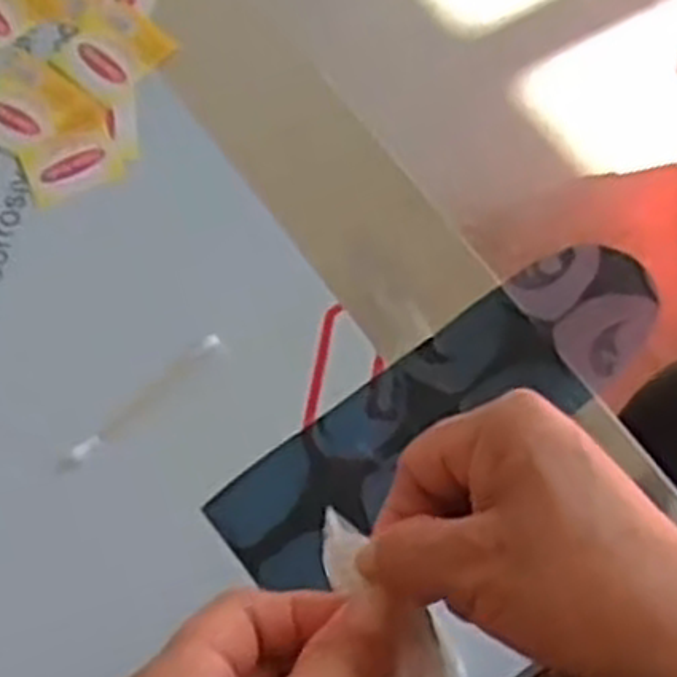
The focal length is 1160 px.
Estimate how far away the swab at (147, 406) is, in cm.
45.9
